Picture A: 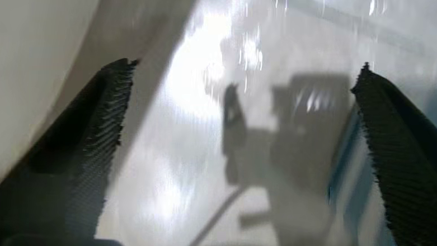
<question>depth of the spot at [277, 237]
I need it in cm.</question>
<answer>About 33.7 cm.</answer>
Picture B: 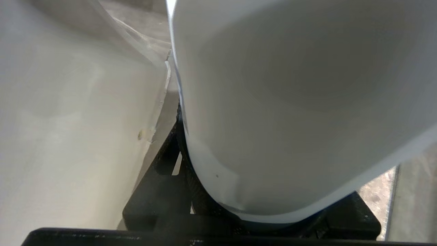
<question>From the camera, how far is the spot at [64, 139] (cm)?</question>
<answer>Its depth is about 22.4 cm.</answer>
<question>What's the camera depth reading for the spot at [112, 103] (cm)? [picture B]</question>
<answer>Looks like 26.4 cm.</answer>
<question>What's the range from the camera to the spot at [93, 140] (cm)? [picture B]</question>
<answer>Looks like 25.3 cm.</answer>
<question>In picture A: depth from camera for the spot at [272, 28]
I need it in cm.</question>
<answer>It's 32.8 cm away.</answer>
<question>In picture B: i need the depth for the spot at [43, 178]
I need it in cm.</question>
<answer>21.4 cm, roughly.</answer>
